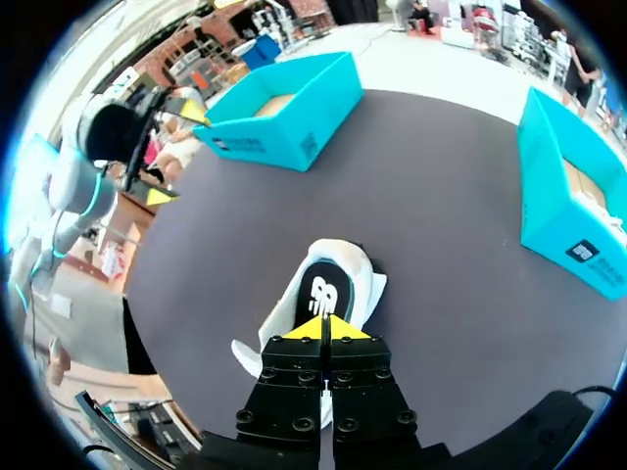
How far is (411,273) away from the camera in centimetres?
26.4

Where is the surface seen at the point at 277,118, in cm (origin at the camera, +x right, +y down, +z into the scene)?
(-7.7, -19.0, 27.4)

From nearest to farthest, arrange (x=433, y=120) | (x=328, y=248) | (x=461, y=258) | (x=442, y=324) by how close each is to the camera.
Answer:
(x=328, y=248) < (x=442, y=324) < (x=461, y=258) < (x=433, y=120)

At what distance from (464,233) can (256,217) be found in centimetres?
37.0

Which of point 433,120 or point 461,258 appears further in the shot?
point 433,120

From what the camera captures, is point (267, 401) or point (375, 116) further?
point (375, 116)

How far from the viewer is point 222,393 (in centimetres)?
27.3

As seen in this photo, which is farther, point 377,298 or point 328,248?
point 377,298

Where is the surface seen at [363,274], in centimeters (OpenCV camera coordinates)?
(3.6, 3.3, 19.6)

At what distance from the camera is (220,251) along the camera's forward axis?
39.1 centimetres

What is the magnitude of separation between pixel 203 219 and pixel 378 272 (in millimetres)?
434

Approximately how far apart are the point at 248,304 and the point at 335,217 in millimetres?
208

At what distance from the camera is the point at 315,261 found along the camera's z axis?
0.21m

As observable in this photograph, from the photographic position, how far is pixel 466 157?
11.62 inches

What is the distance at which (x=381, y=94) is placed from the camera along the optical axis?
427 mm

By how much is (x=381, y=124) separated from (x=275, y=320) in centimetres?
41.7

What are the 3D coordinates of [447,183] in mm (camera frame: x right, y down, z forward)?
(199, -95, 291)

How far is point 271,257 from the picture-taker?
34.4 cm

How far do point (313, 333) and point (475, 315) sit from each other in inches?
9.67

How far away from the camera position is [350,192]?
13.48 inches

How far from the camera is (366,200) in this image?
0.33 meters

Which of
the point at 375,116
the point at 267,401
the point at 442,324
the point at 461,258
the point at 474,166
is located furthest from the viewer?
the point at 375,116

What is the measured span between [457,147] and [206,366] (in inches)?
25.69
